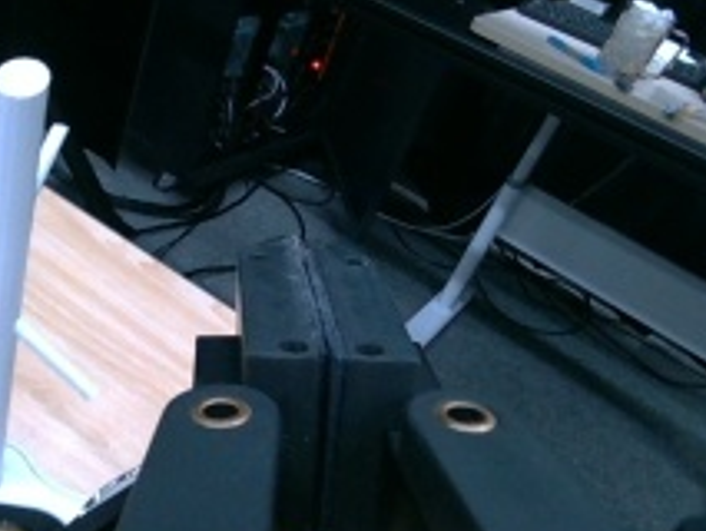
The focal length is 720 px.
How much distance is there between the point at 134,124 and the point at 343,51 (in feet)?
2.04

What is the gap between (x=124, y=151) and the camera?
1.75 meters

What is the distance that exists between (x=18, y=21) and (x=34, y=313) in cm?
112.6

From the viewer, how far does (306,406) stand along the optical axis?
8.2 centimetres

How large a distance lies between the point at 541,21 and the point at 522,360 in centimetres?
82.1

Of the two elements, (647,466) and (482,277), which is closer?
(647,466)

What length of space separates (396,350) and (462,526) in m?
0.03

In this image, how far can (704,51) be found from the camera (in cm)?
162.8

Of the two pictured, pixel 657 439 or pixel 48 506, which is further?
pixel 657 439

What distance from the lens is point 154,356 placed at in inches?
20.41

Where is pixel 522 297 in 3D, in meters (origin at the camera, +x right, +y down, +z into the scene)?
(0.434, 0.084, 1.995)

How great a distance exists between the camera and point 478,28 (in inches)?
44.85

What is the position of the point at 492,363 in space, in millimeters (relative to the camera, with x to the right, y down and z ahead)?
(310, 226, 1724)

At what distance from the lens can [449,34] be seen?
41.83 inches

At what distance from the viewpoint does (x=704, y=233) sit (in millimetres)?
1716

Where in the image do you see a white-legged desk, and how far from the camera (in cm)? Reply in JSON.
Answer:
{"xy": [681, 303], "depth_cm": 158.5}

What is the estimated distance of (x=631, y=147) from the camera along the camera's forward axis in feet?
3.33

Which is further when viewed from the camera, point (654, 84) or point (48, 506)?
point (654, 84)
